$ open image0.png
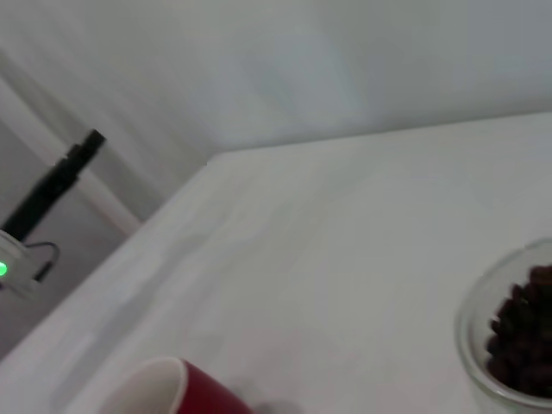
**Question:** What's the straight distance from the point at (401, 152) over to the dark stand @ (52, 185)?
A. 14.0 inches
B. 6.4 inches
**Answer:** A. 14.0 inches

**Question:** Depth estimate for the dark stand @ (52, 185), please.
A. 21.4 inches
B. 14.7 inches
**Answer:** A. 21.4 inches

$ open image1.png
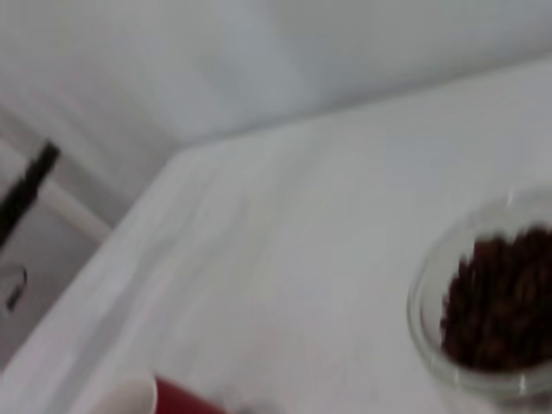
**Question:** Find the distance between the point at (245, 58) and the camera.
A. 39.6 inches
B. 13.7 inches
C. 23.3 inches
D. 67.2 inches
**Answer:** C. 23.3 inches

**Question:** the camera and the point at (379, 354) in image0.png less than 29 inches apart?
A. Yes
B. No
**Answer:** A. Yes

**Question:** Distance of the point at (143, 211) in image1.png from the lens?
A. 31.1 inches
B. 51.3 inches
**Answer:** A. 31.1 inches

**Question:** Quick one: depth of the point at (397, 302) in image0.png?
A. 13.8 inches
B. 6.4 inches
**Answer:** A. 13.8 inches

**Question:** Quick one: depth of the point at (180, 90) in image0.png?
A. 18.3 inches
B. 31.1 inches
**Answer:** B. 31.1 inches

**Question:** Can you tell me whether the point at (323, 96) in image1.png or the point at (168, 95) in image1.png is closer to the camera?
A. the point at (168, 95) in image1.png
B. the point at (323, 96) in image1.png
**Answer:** B. the point at (323, 96) in image1.png

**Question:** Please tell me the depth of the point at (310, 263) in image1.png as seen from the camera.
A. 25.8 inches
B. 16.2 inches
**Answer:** B. 16.2 inches

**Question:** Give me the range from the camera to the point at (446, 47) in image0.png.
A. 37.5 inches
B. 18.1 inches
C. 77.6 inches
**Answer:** B. 18.1 inches

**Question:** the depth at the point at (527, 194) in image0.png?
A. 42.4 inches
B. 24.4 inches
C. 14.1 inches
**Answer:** C. 14.1 inches

